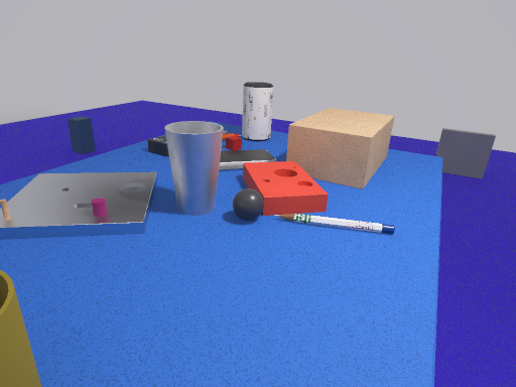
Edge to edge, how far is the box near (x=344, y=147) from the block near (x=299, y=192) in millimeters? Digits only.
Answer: 6
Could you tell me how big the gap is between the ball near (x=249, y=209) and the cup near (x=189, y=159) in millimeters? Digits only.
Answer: 28
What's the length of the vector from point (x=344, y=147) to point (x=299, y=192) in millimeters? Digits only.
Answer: 134
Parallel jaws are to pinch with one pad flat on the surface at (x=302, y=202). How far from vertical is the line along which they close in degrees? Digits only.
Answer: 90
